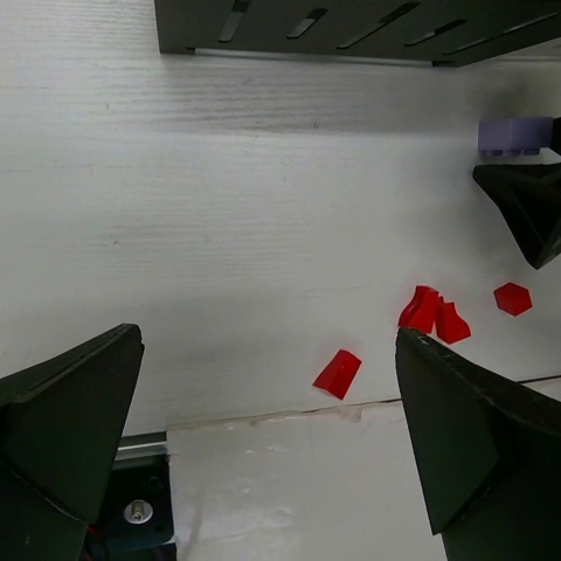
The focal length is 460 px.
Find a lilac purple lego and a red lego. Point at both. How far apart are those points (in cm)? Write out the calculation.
Lilac purple lego: at (523, 134), depth ≈ 29.6 cm
Red lego: at (513, 297), depth ≈ 33.4 cm
Gap across the image ≈ 10.8 cm
Depth gap = 33.4 − 29.6 = 3.8 cm
Total distance = √(gap across the image² + depth gap²) = √(10.8² + 3.8²) = 11.4 cm
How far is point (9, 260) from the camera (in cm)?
26.5
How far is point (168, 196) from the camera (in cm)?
27.6
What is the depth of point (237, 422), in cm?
32.6
